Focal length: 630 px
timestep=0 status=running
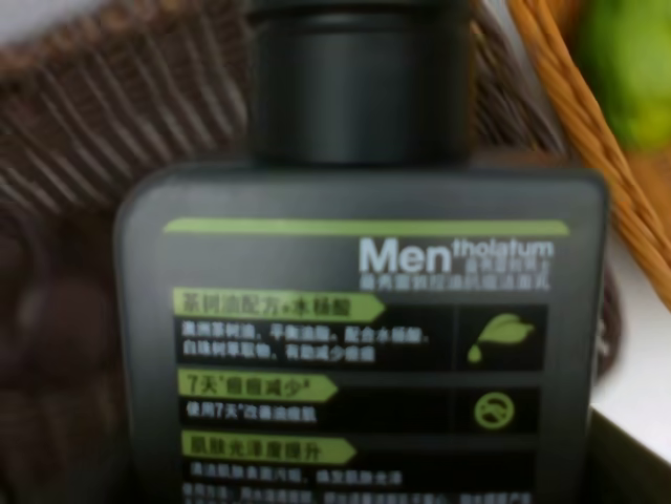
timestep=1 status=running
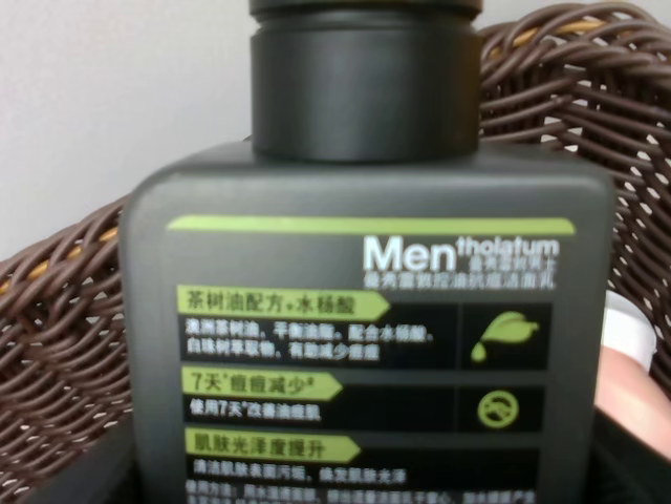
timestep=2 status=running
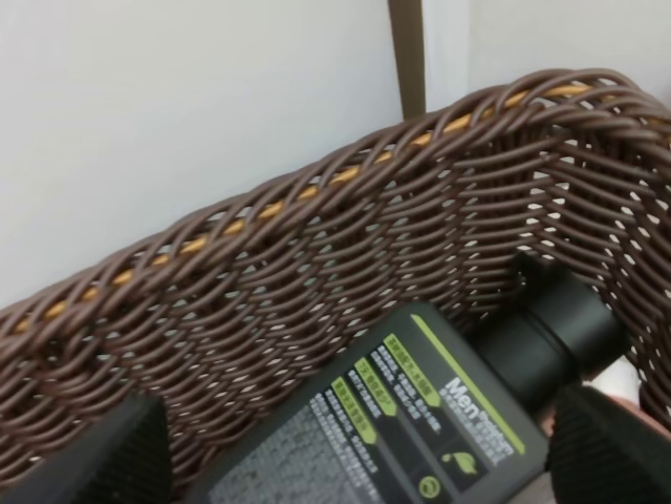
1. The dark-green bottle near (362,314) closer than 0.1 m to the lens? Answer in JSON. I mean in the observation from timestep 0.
{"estimate": true}
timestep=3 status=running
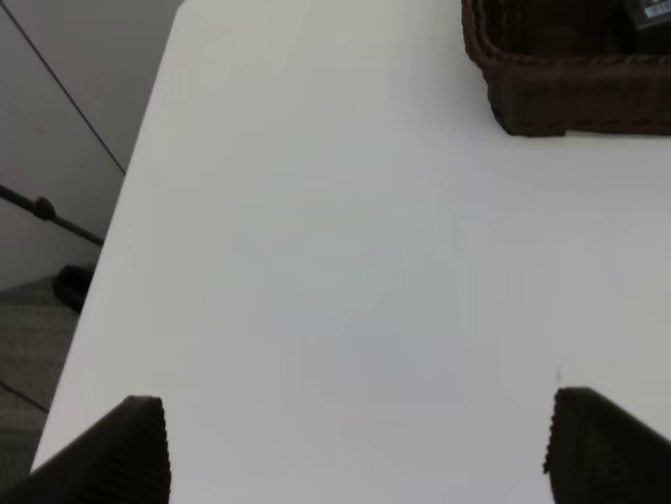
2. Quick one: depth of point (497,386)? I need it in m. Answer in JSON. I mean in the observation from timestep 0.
{"estimate_m": 0.075}
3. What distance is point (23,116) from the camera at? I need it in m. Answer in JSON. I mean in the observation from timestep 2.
{"estimate_m": 0.258}
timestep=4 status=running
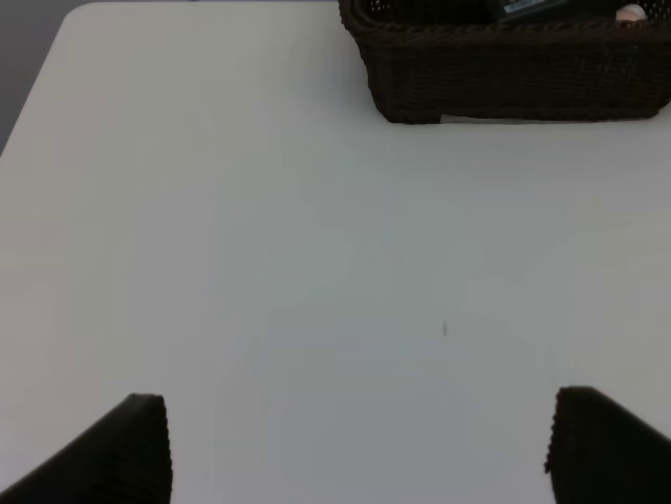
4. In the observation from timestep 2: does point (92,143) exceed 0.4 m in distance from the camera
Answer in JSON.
{"estimate": false}
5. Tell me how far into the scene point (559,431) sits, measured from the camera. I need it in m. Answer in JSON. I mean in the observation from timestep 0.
{"estimate_m": 0.077}
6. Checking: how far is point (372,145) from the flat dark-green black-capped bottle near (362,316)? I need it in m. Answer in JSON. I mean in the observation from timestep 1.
{"estimate_m": 0.021}
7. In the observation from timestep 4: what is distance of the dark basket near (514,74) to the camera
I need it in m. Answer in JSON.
{"estimate_m": 0.495}
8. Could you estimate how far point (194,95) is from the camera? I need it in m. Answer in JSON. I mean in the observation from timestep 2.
{"estimate_m": 0.280}
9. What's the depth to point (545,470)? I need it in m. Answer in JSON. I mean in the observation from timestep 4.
{"estimate_m": 0.375}
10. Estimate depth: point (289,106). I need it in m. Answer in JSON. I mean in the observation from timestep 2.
{"estimate_m": 0.299}
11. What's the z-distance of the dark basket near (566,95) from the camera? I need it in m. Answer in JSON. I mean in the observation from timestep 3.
{"estimate_m": 0.454}
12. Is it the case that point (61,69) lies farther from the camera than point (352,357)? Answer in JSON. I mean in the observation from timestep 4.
{"estimate": true}
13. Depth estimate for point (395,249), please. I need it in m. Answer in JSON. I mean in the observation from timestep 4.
{"estimate_m": 0.476}
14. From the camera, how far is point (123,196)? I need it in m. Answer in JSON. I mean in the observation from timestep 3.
{"estimate_m": 0.543}
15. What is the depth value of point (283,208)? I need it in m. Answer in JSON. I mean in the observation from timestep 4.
{"estimate_m": 0.501}
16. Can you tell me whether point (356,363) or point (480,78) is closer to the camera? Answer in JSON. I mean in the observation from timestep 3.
{"estimate": "point (356,363)"}
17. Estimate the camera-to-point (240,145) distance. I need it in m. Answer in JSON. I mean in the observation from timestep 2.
{"estimate_m": 0.300}
